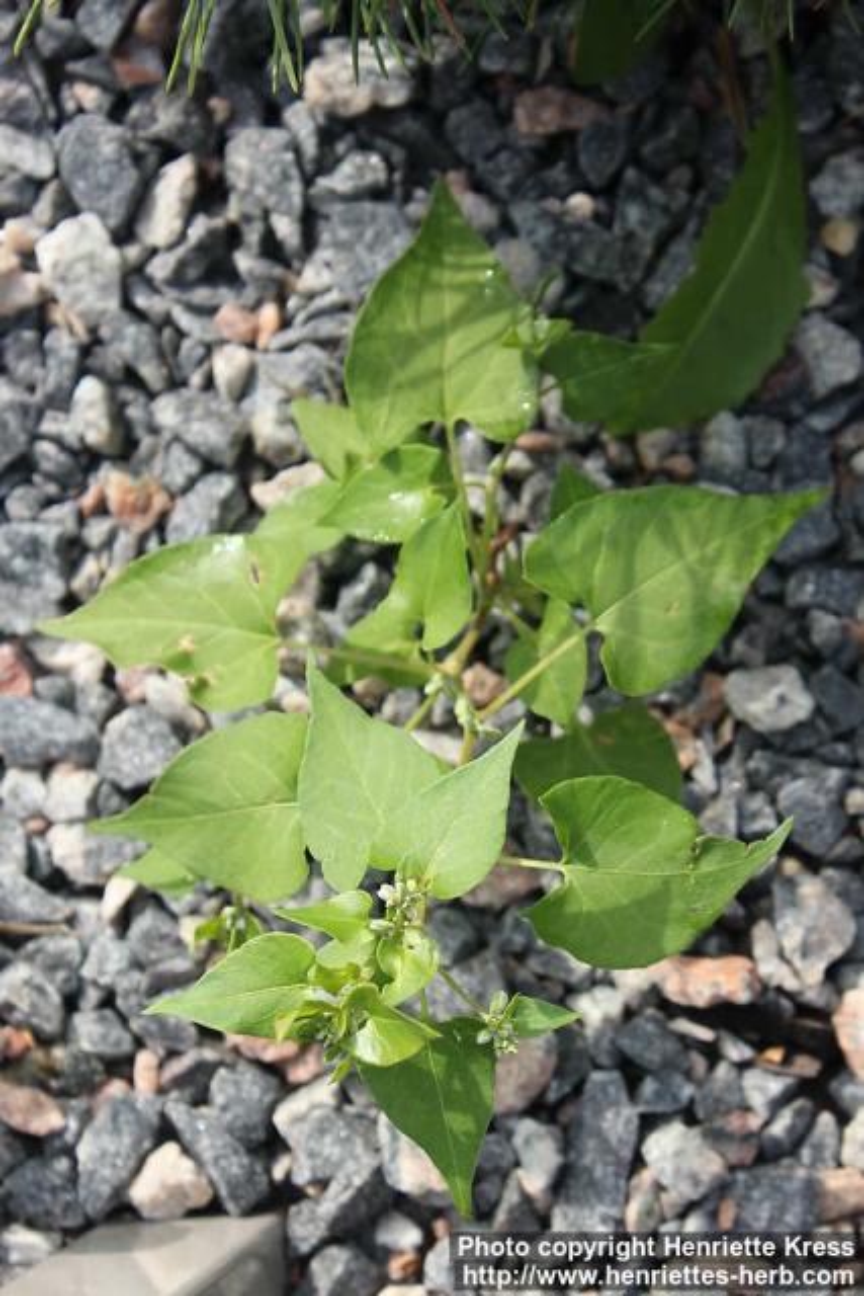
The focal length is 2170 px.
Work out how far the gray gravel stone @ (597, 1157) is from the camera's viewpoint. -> 14.6 inches
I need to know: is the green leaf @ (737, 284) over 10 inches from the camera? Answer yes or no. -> yes
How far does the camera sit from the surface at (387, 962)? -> 12.0 inches
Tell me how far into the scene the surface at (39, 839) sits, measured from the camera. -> 15.5 inches
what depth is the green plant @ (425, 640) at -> 13.5 inches
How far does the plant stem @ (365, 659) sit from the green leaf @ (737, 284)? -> 3.8 inches
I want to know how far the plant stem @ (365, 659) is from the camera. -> 14.0 inches
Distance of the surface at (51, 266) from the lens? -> 15.9 inches
